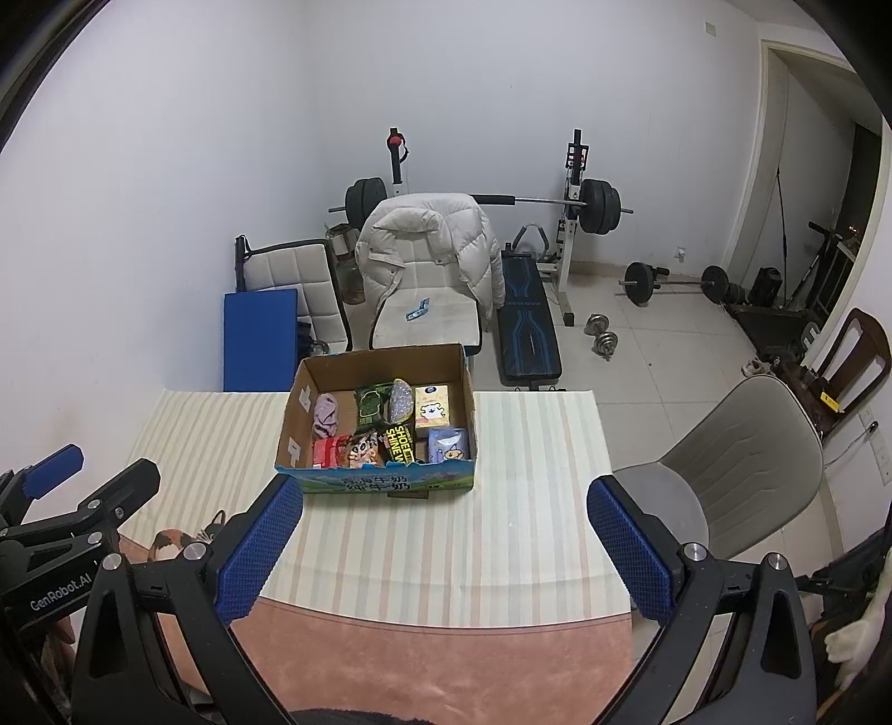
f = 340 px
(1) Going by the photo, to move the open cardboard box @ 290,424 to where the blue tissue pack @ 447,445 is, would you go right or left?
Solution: Right
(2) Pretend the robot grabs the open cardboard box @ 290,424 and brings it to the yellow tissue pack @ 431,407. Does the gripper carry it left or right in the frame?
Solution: Right
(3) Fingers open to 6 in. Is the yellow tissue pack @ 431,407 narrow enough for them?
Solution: Yes
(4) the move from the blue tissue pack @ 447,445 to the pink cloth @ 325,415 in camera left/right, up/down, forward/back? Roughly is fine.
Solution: Left: 9 in, up: 2 in, forward: 2 in
